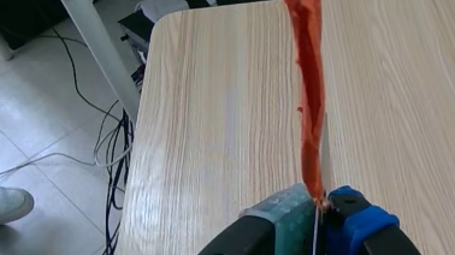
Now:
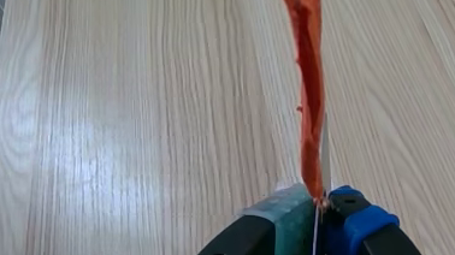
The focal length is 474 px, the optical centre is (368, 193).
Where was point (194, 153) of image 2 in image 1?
hidden
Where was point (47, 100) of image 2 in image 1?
[167, 197]
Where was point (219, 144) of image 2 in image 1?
hidden
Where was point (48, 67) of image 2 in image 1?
[168, 169]
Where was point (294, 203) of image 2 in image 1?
on the gripper
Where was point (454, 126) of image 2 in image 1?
out of view
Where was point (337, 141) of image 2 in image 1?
hidden
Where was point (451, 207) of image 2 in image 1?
out of view
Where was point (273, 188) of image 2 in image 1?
out of view
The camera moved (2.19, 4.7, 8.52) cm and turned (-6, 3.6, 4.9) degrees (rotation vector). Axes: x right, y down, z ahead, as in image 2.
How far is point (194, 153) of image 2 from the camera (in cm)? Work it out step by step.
Match in image 1: hidden, so can't triangulate
Estimated depth: about 33.7 cm
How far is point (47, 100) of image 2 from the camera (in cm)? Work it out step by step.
Match in image 1: (167, 197)
Lens distortion: too large to triangulate
Estimated depth: about 36.0 cm
